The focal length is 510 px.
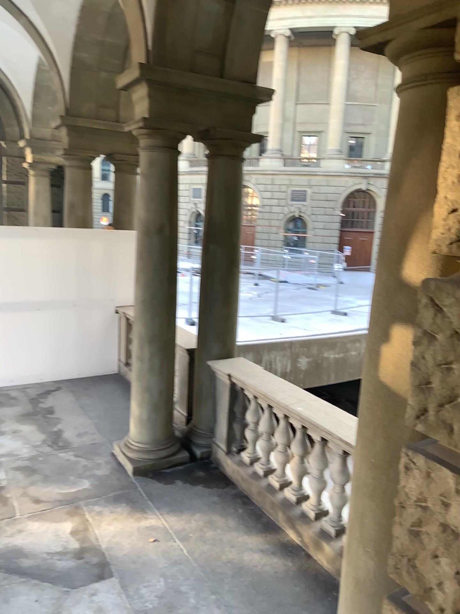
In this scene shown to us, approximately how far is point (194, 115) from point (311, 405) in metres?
2.63

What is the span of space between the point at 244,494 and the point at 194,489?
440 mm

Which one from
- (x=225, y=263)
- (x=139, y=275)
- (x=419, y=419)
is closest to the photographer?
(x=419, y=419)

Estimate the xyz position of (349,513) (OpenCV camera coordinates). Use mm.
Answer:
(538, 948, 2271)

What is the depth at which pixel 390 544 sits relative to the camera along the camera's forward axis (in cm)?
170

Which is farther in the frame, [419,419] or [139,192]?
[139,192]

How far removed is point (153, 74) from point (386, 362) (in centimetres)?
324

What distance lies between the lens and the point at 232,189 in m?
4.78

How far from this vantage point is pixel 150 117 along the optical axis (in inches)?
169

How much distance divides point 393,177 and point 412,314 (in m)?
0.56

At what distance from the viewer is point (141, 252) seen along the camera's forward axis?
450 cm

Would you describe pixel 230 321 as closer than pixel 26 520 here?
No

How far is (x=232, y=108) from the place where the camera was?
4566mm

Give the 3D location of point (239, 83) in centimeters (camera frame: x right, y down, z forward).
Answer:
(9, -192, 454)

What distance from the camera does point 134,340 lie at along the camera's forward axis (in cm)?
468

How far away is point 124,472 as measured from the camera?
15.1 ft

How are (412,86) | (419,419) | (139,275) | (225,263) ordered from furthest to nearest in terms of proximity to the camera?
(225,263)
(139,275)
(412,86)
(419,419)

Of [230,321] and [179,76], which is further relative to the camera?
[230,321]

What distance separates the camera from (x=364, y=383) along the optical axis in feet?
7.06

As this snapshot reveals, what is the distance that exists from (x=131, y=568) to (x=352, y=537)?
1.85 metres

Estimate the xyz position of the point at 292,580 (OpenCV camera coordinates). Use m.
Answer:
(0.42, 1.86, 3.38)

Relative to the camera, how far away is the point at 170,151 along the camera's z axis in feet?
14.5

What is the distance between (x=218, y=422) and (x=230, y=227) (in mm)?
1858
